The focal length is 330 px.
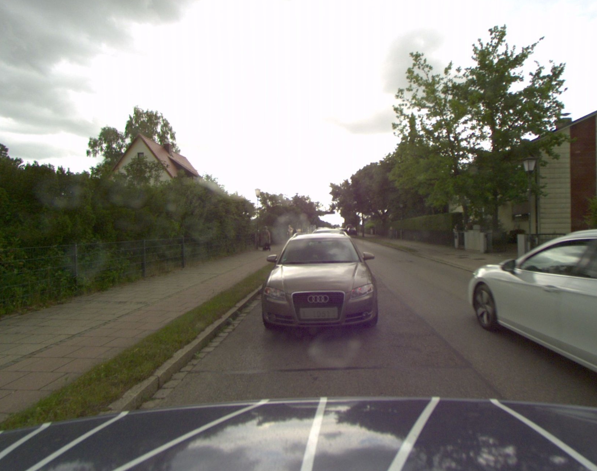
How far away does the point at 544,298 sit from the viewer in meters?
3.25

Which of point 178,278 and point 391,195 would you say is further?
point 391,195

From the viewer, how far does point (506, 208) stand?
74.8ft

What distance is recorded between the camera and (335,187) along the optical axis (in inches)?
2394

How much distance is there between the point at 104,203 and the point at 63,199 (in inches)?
61.2

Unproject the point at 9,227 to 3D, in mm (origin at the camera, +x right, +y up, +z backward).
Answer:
(-6264, 175, -7824)

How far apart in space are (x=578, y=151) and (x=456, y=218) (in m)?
7.77

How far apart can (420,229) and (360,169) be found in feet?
78.2

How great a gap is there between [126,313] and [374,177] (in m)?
52.0

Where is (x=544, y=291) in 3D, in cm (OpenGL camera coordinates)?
(267, -61, -337)

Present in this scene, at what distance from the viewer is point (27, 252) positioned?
669 centimetres

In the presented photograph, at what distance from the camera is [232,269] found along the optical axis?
1277 centimetres

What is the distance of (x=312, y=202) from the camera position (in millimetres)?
63389

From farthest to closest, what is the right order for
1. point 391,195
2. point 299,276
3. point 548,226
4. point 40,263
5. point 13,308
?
point 391,195 > point 548,226 > point 40,263 > point 13,308 > point 299,276

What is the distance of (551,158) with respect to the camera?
18486 millimetres

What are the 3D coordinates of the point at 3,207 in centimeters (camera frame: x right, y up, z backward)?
(-577, 56, -707)

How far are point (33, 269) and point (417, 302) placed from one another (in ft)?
25.4

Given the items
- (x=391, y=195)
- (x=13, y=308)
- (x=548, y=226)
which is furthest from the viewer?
(x=391, y=195)

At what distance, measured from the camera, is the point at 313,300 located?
4284 millimetres

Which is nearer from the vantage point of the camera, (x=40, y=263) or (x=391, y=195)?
(x=40, y=263)

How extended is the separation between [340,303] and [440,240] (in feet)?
71.2

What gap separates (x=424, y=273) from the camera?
1122cm

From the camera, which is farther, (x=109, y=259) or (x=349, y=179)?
(x=349, y=179)
